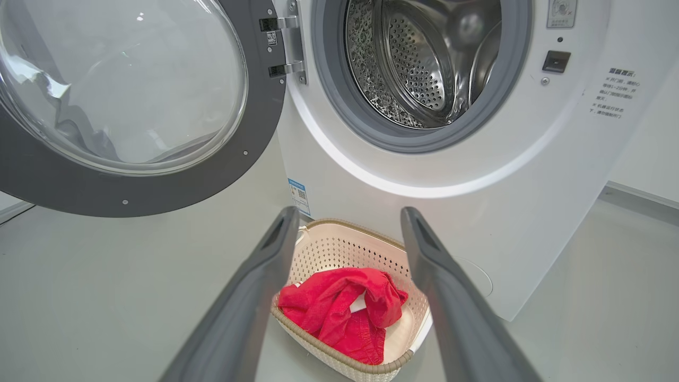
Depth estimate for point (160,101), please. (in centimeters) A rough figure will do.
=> Estimated at 35 cm.
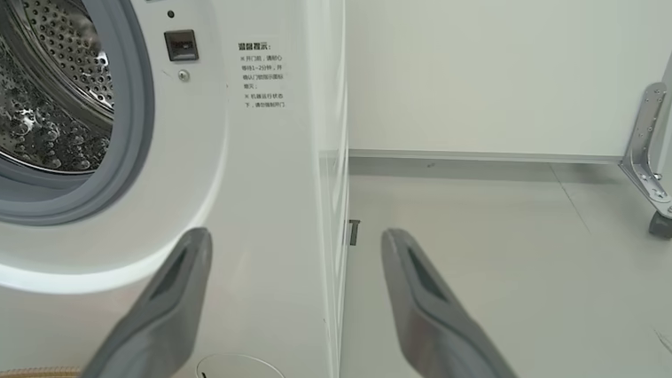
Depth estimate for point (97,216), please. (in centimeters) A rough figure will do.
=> Estimated at 38 cm.
